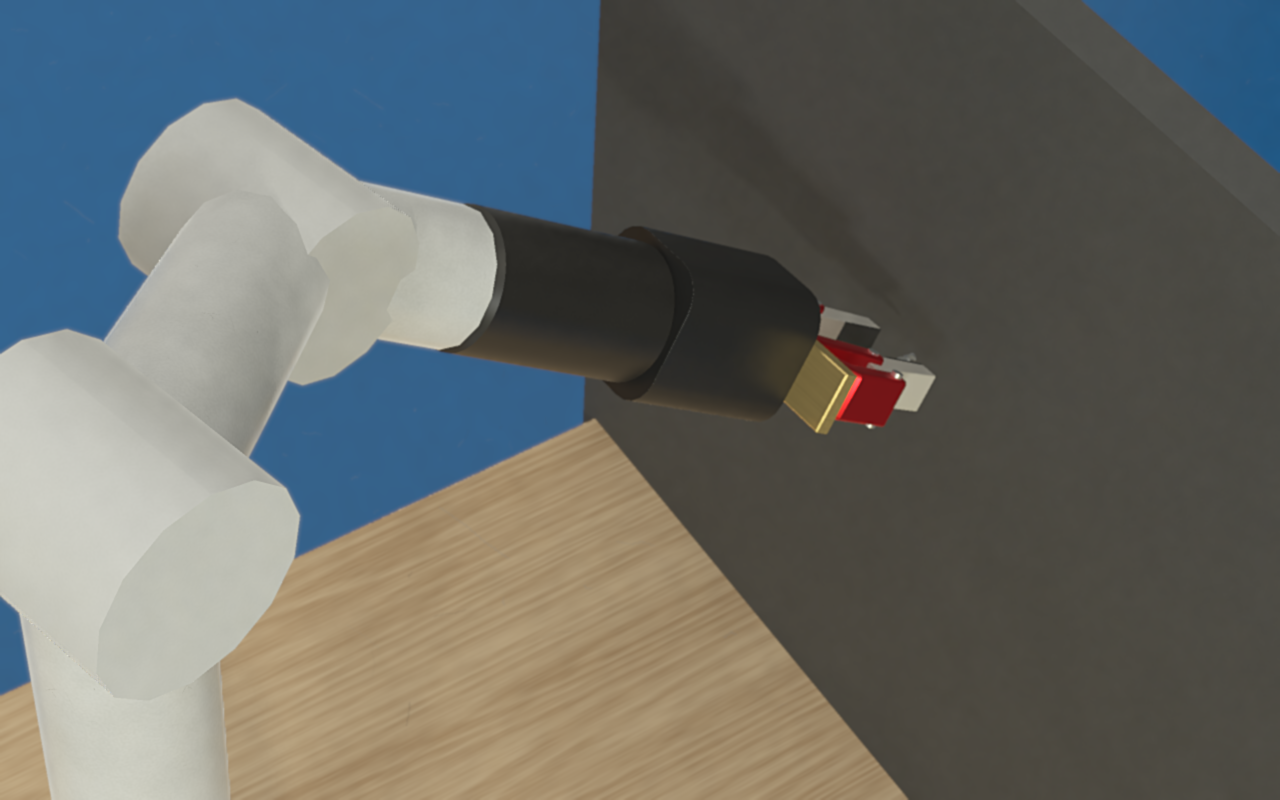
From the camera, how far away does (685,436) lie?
121.3cm

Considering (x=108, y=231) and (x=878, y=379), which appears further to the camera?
(x=108, y=231)

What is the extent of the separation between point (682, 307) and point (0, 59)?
221.8 centimetres

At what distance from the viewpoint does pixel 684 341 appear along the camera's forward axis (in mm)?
823

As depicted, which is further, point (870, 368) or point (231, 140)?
point (870, 368)

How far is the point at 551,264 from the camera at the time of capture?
78.4cm

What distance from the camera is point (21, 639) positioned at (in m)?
2.33

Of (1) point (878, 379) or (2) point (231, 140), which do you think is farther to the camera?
(1) point (878, 379)

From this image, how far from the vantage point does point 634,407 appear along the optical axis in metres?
1.25

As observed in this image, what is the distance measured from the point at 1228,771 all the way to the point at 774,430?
0.30m

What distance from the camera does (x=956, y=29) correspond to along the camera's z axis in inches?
34.04

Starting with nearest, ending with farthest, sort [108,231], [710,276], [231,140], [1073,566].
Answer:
[231,140] → [710,276] → [1073,566] → [108,231]

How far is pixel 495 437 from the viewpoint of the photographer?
99.17 inches

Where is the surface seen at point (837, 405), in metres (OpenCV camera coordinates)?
(0.070, 0.002, 0.852)

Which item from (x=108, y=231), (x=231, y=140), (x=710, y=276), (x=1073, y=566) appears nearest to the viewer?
(x=231, y=140)

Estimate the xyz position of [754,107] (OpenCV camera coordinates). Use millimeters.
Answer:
(48, -123, 1015)

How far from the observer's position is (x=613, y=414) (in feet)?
4.21

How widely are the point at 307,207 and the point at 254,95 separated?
2.19 m

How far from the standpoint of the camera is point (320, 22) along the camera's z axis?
2.93m

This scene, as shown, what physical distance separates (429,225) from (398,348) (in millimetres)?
1849

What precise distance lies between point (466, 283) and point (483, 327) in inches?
0.73

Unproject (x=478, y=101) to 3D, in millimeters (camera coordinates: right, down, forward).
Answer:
(-191, -353, 2855)

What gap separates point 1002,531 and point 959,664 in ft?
0.33
